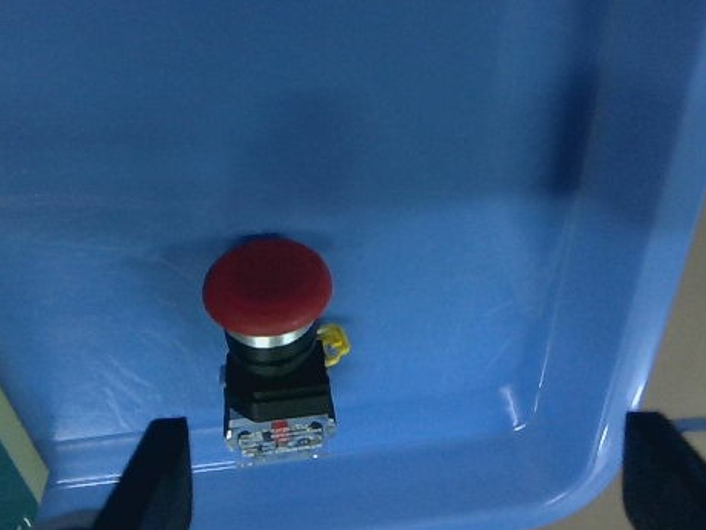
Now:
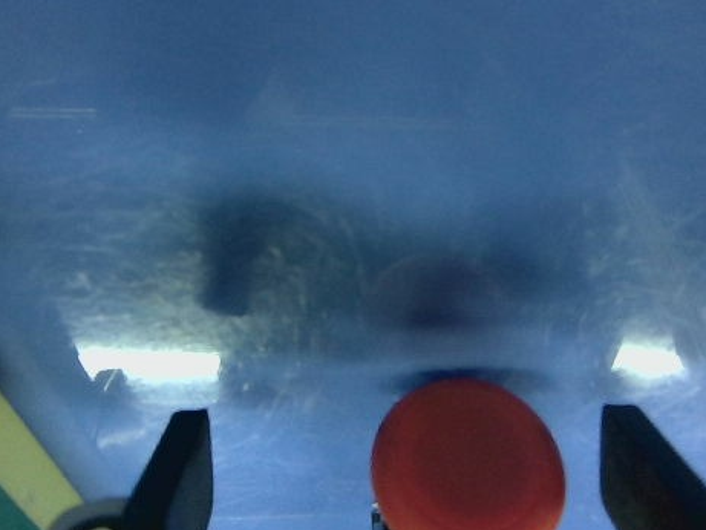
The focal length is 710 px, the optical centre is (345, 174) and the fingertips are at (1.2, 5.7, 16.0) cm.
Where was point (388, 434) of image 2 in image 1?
[213, 272]
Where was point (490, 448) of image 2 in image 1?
[281, 266]
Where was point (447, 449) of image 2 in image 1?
[252, 270]
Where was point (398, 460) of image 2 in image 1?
[220, 282]
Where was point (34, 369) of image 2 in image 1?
out of view
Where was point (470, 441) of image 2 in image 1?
[268, 265]
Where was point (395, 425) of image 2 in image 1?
[218, 266]
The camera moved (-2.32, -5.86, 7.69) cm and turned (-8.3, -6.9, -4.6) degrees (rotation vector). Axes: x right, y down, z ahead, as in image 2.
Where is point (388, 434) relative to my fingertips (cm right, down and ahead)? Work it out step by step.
Match in image 1: (213, 272)
Lens distortion: small
Without the rotation = (213, 272) rotated by (8.3, 6.9, 4.6) degrees = (298, 161)
Disparity in y = 161 - 434 = -273 px
Pixels from centre = 161 - 174 = -13 px
Depth = (focal length * move down - pixels from centre * move ahead) / disparity = (710 * (-5.86) - (-13) * 7.69) / (-273) = (-4160.6 - (-99.97)) / (-273) = -4060.63 / (-273) = 14.9 cm
Right of the camera = (x - centre x) * depth / focal length = (388 - 345) * 14.9 / 710 = 0.9 cm
Down from the camera = (y - centre y) * depth / focal length = (434 - 174) * 14.9 / 710 = 5.5 cm
From the fingertips = (right, down, depth) - fingertips = (0.9, 5.5, 14.9) - (1.2, 5.7, 16.0) = (-0.3, -0.2, -1.1) cm
Would the fingertips close on that exact spot? yes
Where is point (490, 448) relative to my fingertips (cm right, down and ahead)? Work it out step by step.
Match in image 1: (281, 266)
Lens distortion: small
Without the rotation = (281, 266) rotated by (8.3, 6.9, 4.6) degrees = (364, 161)
Disparity in y = 161 - 448 = -287 px
Pixels from centre = 161 - 174 = -13 px
Depth = (focal length * move down - pixels from centre * move ahead) / disparity = (710 * (-5.86) - (-13) * 7.69) / (-287) = (-4160.6 - (-99.97)) / (-287) = -4060.63 / (-287) = 14.1 cm
Right of the camera = (x - centre x) * depth / focal length = (490 - 345) * 14.1 / 710 = 2.9 cm
Down from the camera = (y - centre y) * depth / focal length = (448 - 174) * 14.1 / 710 = 5.4 cm
From the fingertips = (right, down, depth) - fingertips = (2.9, 5.4, 14.1) - (1.2, 5.7, 16.0) = (1.7, -0.3, -1.9) cm
Would the fingertips close on that exact spot? yes
